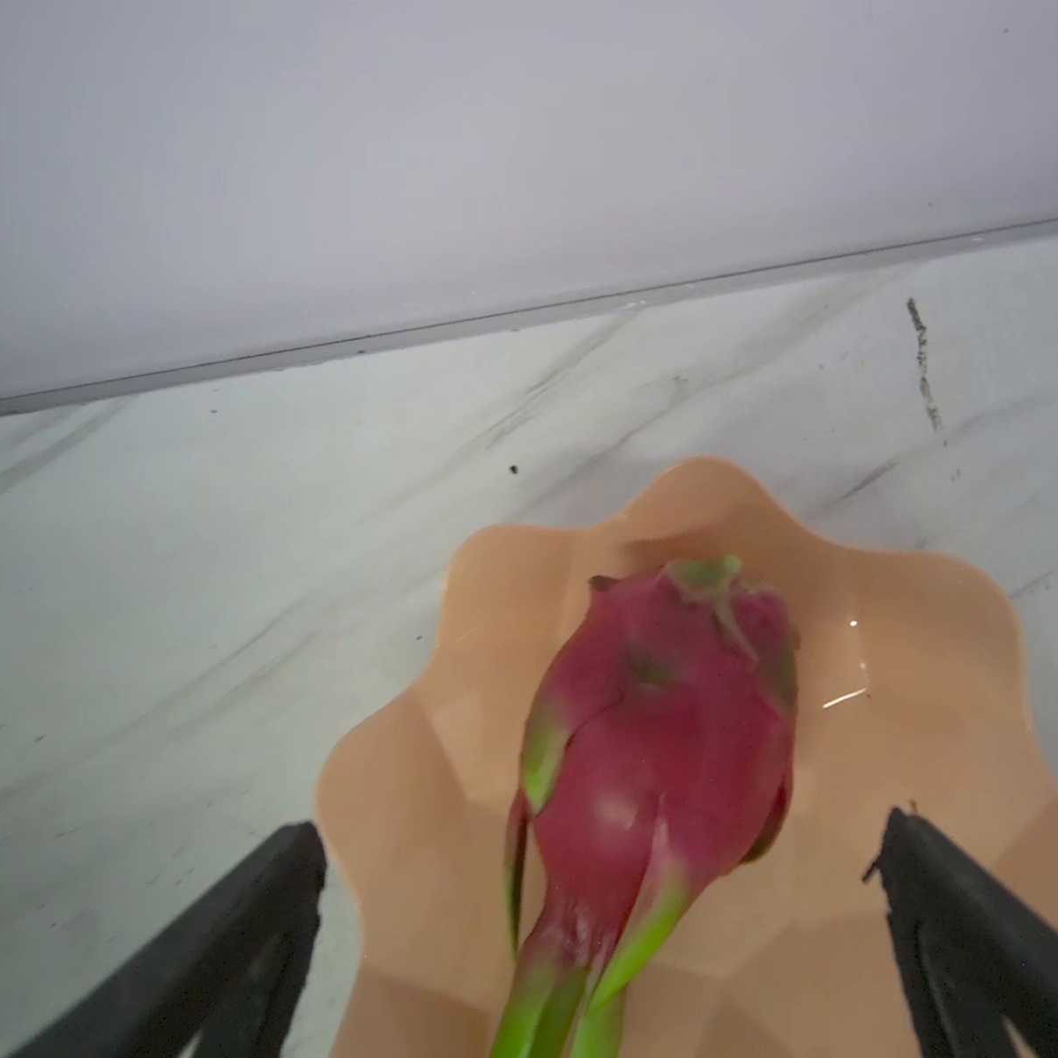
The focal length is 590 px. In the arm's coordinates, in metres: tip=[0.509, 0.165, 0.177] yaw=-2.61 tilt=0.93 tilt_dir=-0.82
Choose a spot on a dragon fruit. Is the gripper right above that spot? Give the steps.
Dragon fruit: pixel (653, 791)
Going straight down, the gripper lands at: (675, 843)
Offset right in the picture ~ -0.005 m
Offset up in the picture ~ 0.012 m
Picture right, in the arm's axes = (cos(yaw), sin(yaw)) = (cos(-2.61), sin(-2.61)) = (-0.862, -0.507)
Picture up, in the arm's axes = (-sin(yaw), cos(yaw)) = (0.507, -0.862)
Move = offset right * picture right + offset up * picture up = -0.005 * (-0.862, -0.507) + 0.012 * (0.507, -0.862) = (0.010, -0.008) m
Target = tip + move = (0.509, 0.165) + (0.010, -0.008) = (0.519, 0.157) m
Length of the move = sqrt(0.010**2 + (-0.008)**2) = 0.013 m
Lined up (within 0.02 m)? 0.013 < 0.02, so yes
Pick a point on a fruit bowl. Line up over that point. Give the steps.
Fruit bowl: pixel (771, 975)
Going straight down, the gripper lands at: (675, 843)
Offset right in the picture ~ 0.020 m
Offset up in the picture ~ -0.039 m
Picture right, in the arm's axes = (cos(yaw), sin(yaw)) = (cos(-2.61), sin(-2.61)) = (-0.862, -0.507)
Picture up, in the arm's axes = (-sin(yaw), cos(yaw)) = (0.507, -0.862)
Move = offset right * picture right + offset up * picture up = 0.020 * (-0.862, -0.507) + (-0.039) * (0.507, -0.862) = (-0.037, 0.023) m
Target = tip + move = (0.509, 0.165) + (-0.037, 0.023) = (0.472, 0.188) m
Length of the move = sqrt((-0.037)**2 + 0.023**2) = 0.044 m
Lined up before the move (within 0.02 m)? 0.044 >= 0.02, so no
